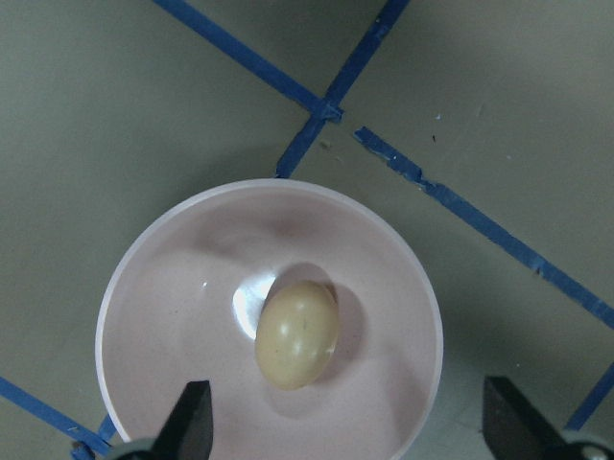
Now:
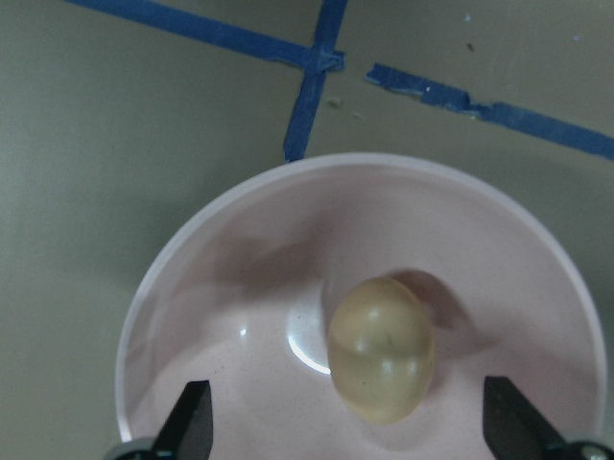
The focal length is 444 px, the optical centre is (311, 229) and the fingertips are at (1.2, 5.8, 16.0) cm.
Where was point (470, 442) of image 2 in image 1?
[340, 423]
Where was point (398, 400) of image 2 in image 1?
[297, 372]
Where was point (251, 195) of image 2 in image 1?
[243, 191]
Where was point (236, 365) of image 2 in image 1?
[187, 312]
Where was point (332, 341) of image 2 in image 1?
[264, 314]
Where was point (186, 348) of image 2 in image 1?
[158, 285]
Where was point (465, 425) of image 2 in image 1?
[340, 411]
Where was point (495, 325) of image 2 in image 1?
[382, 342]
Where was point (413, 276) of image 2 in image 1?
[339, 289]
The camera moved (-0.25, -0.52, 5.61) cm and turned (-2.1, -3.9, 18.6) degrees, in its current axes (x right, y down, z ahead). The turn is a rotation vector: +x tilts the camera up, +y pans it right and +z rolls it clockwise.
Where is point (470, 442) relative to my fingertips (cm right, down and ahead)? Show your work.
Match in image 1: (340, 423)
Lens distortion: small
With the camera's turn undone = (340, 423) rotated by (2.1, 3.9, -18.6) degrees = (427, 382)
Parallax in y = 382 − 442 = -60 px
Pixels from centre = 382 − 229 = 153 px
Depth = (focal length × move down − pixels from centre × move ahead) ÷ parallax = (444 × (-0.52) − 153 × 5.61) ÷ (-60) = (-230.88 − 858.33) ÷ (-60) = -1089.21 ÷ (-60) = 18.2 cm
Right of the camera = (x − centre x) × depth ÷ focal length = (470 − 311) × 18.2 ÷ 444 = 6.5 cm
Down from the camera = (y − centre y) × depth ÷ focal length = (442 − 229) × 18.2 ÷ 444 = 8.7 cm
Offset = (right, down, depth) − fingertips = (6.5, 8.7, 18.2) − (1.2, 5.8, 16.0) = (5.3, 2.9, 2.2) cm
Would the fingertips close on that exact spot? no
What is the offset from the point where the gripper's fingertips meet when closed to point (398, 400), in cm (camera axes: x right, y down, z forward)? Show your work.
Match in image 1: (297, 372)
Lens distortion: small
With the camera's turn undone = (297, 372) rotated by (2.1, 3.9, -18.6) degrees = (370, 347)
Parallax in y = 347 − 400 = -53 px
Pixels from centre = 347 − 229 = 118 px
Depth = (focal length × move down − pixels from centre × move ahead) ÷ parallax = (444 × (-0.52) − 118 × 5.61) ÷ (-53) = (-230.88 − 661.98) ÷ (-53) = -892.86 ÷ (-53) = 16.8 cm
Right of the camera = (x − centre x) × depth ÷ focal length = (398 − 311) × 16.8 ÷ 444 = 3.3 cm
Down from the camera = (y − centre y) × depth ÷ focal length = (400 − 229) × 16.8 ÷ 444 = 6.5 cm
Offset = (right, down, depth) − fingertips = (3.3, 6.5, 16.8) − (1.2, 5.8, 16.0) = (2.1, 0.7, 0.8) cm
Would the fingertips close on that exact spot? maybe
